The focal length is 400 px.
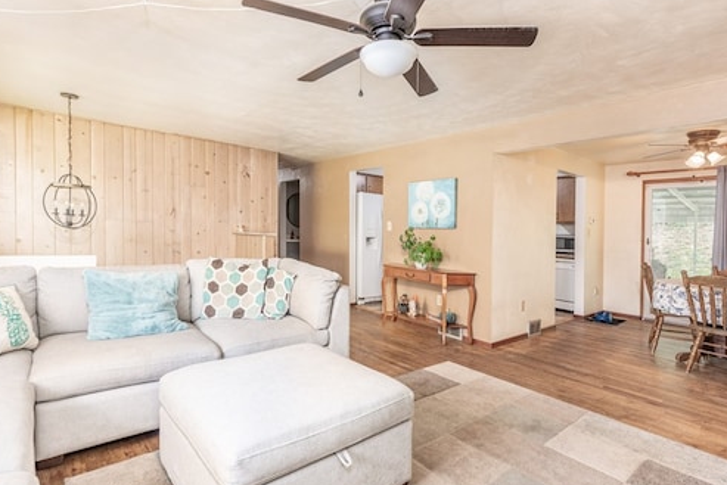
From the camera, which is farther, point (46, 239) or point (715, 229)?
point (715, 229)

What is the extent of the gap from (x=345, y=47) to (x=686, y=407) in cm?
321

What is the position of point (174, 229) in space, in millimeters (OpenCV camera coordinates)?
(-2271, -153, 4756)

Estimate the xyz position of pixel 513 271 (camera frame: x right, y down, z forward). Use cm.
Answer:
(162, 33, 435)

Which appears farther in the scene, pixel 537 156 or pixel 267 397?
pixel 537 156

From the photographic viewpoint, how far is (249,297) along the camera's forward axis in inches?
113

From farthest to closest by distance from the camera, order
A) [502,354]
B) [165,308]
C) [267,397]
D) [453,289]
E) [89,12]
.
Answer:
[453,289] → [502,354] → [165,308] → [89,12] → [267,397]

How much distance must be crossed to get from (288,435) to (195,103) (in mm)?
3150

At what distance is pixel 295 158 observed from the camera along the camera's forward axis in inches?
243

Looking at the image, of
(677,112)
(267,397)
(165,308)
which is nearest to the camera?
(267,397)

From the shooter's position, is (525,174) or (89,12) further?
(525,174)

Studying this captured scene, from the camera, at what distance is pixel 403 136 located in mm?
4680

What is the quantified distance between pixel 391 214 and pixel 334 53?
294 cm

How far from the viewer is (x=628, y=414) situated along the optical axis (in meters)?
2.56

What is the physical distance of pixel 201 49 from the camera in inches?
96.1

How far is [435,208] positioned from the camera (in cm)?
465

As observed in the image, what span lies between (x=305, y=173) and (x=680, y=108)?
505cm

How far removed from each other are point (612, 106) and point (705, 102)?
22.5 inches

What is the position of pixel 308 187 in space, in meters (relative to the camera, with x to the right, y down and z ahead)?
(-0.93, -0.91, 6.74)

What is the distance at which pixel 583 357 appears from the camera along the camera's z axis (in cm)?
376

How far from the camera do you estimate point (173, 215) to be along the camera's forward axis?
186 inches

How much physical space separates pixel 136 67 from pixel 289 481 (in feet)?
9.15

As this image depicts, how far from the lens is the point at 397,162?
515 cm
